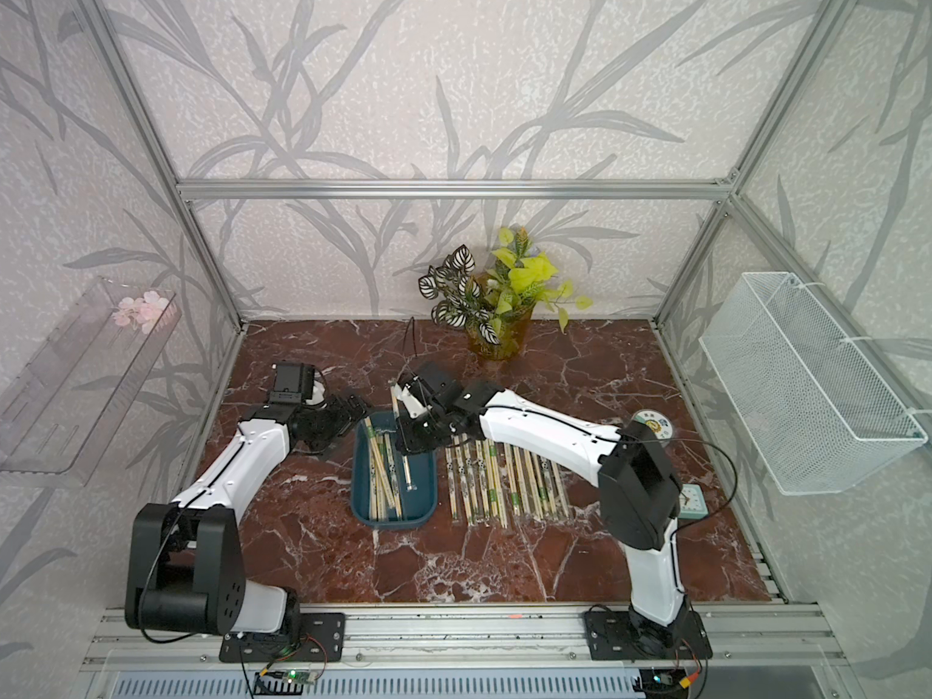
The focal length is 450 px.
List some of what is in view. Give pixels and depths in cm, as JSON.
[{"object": "pink artificial flower", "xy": [143, 313], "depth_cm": 77.9}, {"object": "aluminium frame crossbar back", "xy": [191, 190], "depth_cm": 94.4}, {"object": "green artificial plant", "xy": [516, 278], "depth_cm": 97.8}, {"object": "amber glass vase", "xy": [511, 329], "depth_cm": 118.3}, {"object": "aluminium base rail", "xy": [736, 638], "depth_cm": 76.0}]
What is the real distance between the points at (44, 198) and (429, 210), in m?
0.683
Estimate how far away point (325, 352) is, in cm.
115.5
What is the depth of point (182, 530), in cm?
46.4
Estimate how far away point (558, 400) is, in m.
1.068
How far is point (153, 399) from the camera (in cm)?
92.4
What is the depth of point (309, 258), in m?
1.124
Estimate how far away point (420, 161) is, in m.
0.938
